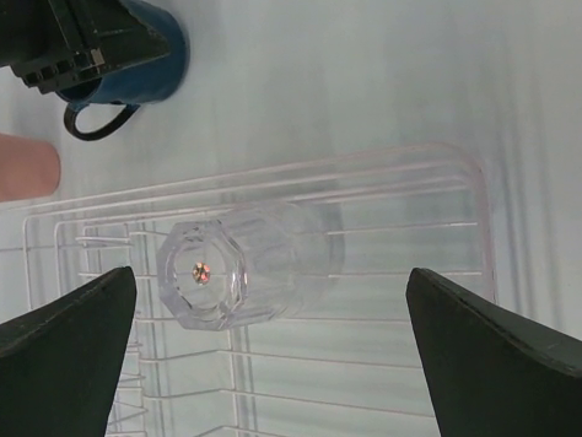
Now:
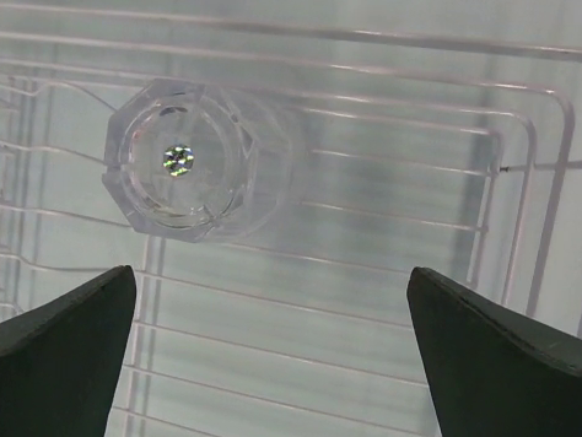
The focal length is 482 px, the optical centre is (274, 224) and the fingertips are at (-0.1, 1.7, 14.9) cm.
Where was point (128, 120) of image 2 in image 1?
[168, 253]
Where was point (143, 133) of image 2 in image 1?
[178, 259]
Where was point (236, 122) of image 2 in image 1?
[230, 241]
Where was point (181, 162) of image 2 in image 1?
[202, 275]
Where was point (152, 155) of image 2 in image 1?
[186, 273]
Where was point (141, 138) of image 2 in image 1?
[178, 262]
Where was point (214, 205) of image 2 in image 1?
[228, 300]
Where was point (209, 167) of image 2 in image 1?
[220, 275]
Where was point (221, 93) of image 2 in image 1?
[222, 223]
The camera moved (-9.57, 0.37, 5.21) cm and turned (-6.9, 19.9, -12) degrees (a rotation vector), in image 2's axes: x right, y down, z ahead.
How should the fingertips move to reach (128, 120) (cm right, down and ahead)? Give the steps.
Match in image 1: (168, 253)
Lens distortion: small
With the camera's turn undone = (168, 253) rotated by (6.9, -19.9, 12) degrees = (-28, 149)
Parallax in x = -28 - 128 = -156 px
Pixels from centre = -28 - 274 = -302 px
Depth = (focal length · move right - pixels from centre · move ahead) / parallax = (482 · (-9.57) - (-302) · 5.21) / (-156) = (-4612.74 - (-1573.42)) / (-156) = -3039.32 / (-156) = 19.5 cm
Right of the camera = (x - centre x) · depth / focal length = (128 - 274) · 19.5 / 482 = -5.9 cm
Down from the camera = (y - centre y) · depth / focal length = (120 - 224) · 19.5 / 482 = -4.2 cm
Offset = (right, down, depth) - fingertips = (-5.9, -4.2, 19.5) - (-0.1, 1.7, 14.9) = (-5.8, -5.9, 4.6) cm
Would the fingertips close on that exact spot? no
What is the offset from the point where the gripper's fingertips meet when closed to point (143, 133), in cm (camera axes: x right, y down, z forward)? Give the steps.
Match in image 1: (178, 259)
Lens distortion: small
With the camera's turn undone = (178, 259) rotated by (6.9, -19.9, 12) degrees = (-16, 158)
Parallax in x = -16 - 143 = -159 px
Pixels from centre = -16 - 274 = -290 px
Depth = (focal length · move right - pixels from centre · move ahead) / parallax = (482 · (-9.57) - (-290) · 5.21) / (-159) = (-4612.74 - (-1510.9)) / (-159) = -3101.84 / (-159) = 19.5 cm
Right of the camera = (x - centre x) · depth / focal length = (143 - 274) · 19.5 / 482 = -5.3 cm
Down from the camera = (y - centre y) · depth / focal length = (133 - 224) · 19.5 / 482 = -3.7 cm
Offset = (right, down, depth) - fingertips = (-5.3, -3.7, 19.5) - (-0.1, 1.7, 14.9) = (-5.2, -5.4, 4.6) cm
Would the fingertips close on that exact spot? no
